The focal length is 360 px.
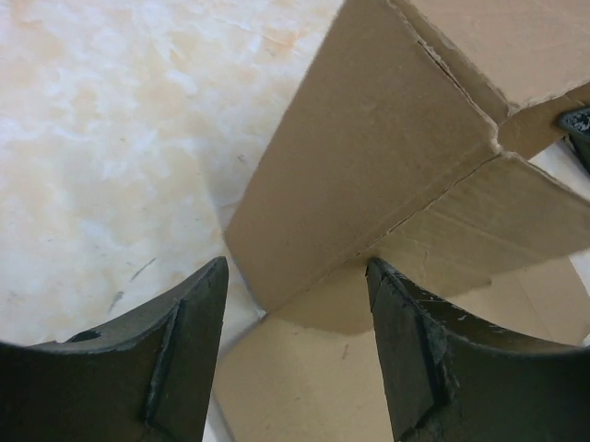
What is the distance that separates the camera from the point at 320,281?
158 millimetres

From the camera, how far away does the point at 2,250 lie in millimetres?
189

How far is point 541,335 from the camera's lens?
33.3 cm

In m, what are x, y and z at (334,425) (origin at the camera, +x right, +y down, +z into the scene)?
(0.022, 0.129, 0.226)

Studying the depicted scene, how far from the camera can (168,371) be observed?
82 mm

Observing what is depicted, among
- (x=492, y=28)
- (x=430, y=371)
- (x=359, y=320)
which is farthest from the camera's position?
(x=359, y=320)

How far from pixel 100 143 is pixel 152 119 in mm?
40

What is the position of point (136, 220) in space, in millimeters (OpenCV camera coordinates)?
(-102, -1, 223)

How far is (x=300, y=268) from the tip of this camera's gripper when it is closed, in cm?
1.7

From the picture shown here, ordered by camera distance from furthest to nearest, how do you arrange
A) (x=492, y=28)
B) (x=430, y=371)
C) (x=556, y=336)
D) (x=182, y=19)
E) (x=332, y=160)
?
(x=556, y=336), (x=182, y=19), (x=332, y=160), (x=492, y=28), (x=430, y=371)

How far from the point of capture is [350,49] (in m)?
0.109

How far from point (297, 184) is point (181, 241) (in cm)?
11.3

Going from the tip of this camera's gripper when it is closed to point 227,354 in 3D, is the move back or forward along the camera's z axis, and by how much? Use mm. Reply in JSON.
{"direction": "forward", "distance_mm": 66}

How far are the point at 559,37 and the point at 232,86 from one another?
236 mm

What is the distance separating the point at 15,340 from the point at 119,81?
0.177 m

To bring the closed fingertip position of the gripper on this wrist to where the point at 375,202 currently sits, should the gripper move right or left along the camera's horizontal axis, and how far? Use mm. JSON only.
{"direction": "right", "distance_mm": 24}

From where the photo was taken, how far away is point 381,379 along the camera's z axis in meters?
0.251

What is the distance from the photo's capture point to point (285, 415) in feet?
0.708

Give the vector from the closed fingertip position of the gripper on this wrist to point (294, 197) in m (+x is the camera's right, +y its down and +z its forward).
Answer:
(-0.003, -0.029, 0.006)

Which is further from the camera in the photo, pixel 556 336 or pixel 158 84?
pixel 556 336

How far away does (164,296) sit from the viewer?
0.332 ft

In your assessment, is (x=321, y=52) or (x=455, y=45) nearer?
(x=455, y=45)

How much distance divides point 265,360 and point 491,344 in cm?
17.9

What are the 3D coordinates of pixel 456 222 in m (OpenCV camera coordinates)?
(0.054, 0.000, 0.123)

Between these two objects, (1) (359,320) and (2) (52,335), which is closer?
(2) (52,335)

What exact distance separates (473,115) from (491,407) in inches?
2.45

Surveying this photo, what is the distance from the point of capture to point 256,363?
0.220 metres
